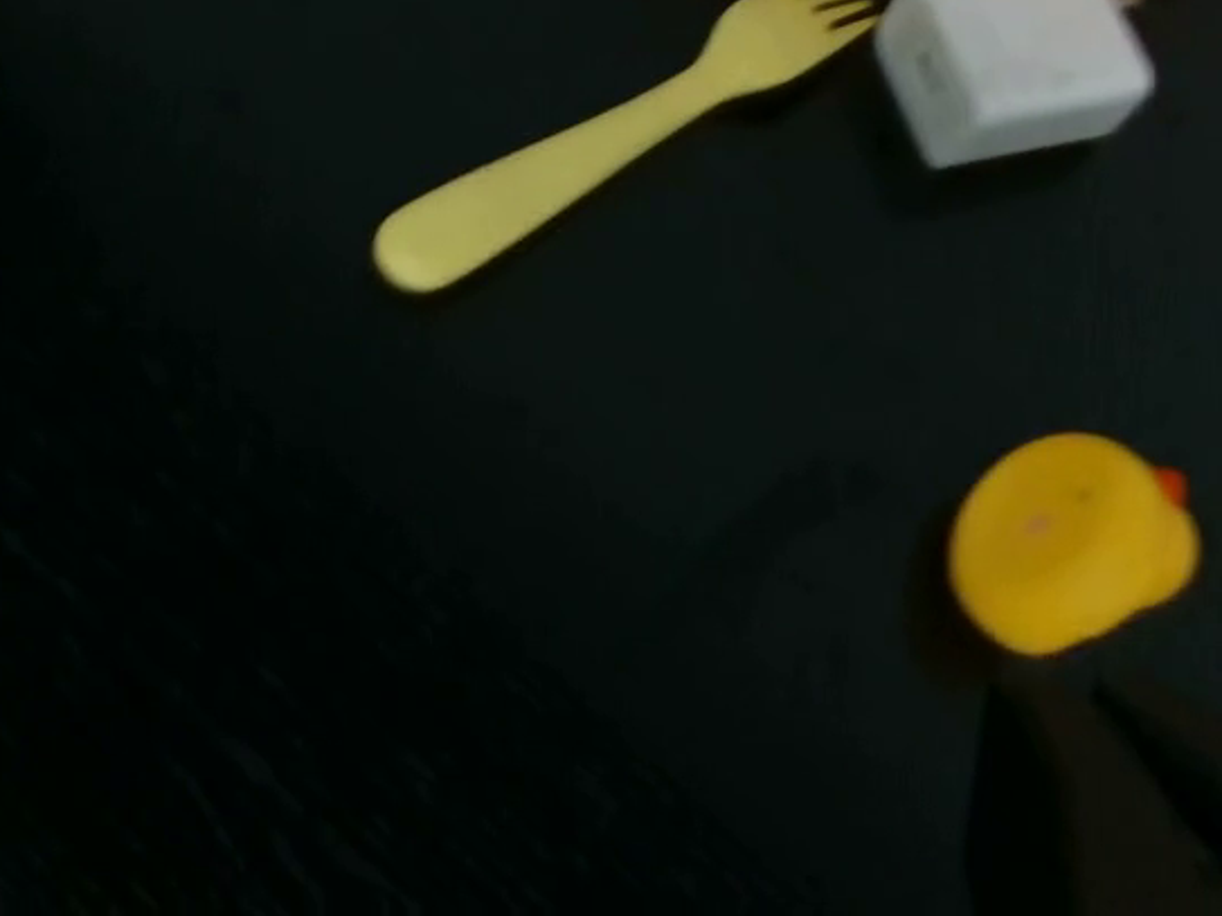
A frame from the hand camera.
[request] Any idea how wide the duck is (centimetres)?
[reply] About 5.1 cm
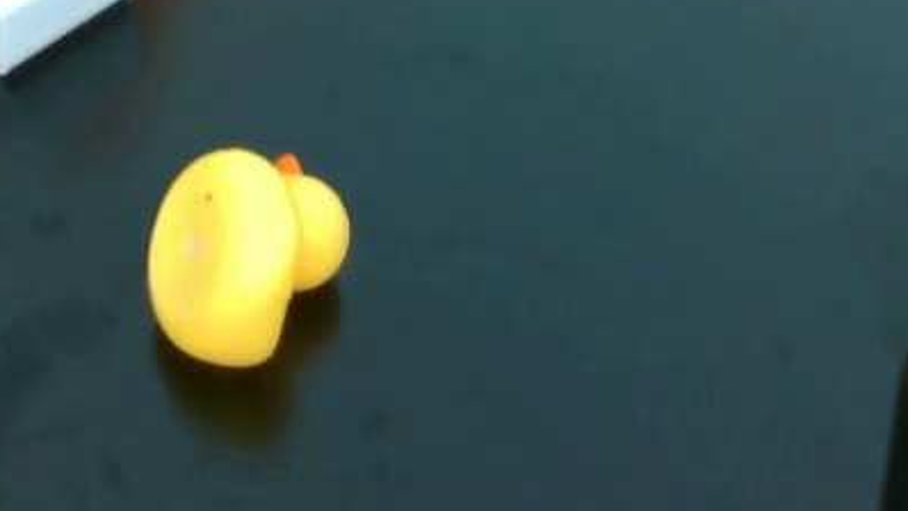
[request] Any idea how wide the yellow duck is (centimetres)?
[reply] About 5.4 cm
